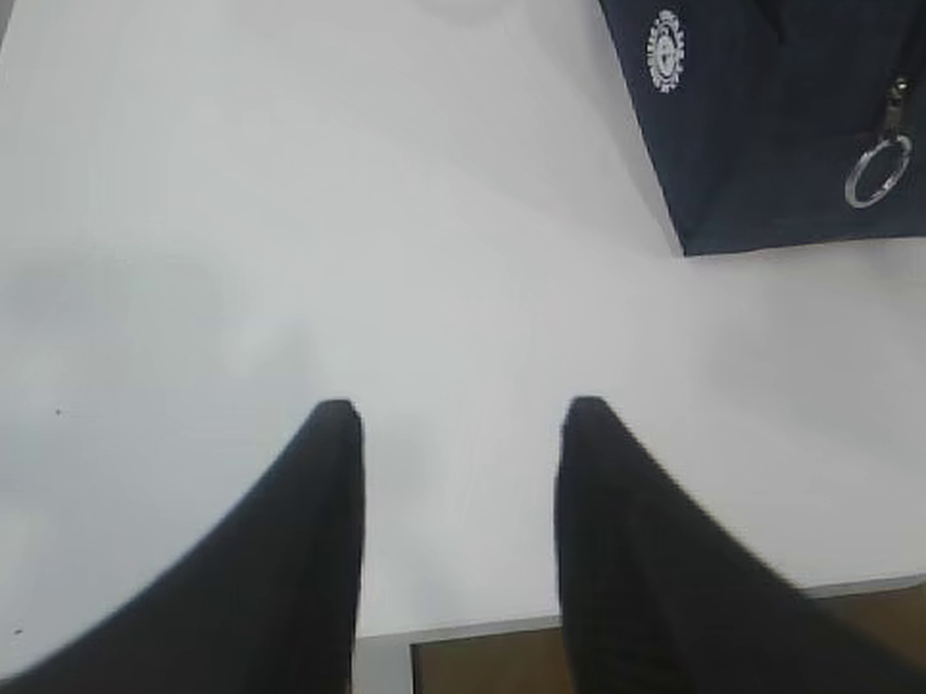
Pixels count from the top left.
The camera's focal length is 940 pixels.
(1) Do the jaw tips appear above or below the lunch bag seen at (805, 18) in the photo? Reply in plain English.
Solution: The jaw tips appear below the lunch bag seen at (805, 18) in the photo.
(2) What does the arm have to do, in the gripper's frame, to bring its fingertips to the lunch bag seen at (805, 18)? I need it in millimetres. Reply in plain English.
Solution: You'd move 115 millimeters to the right, 25 millimeters up and 213 millimeters forward.
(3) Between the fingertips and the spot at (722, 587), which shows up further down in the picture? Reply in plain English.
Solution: In the picture, the spot at (722, 587) appears further down.
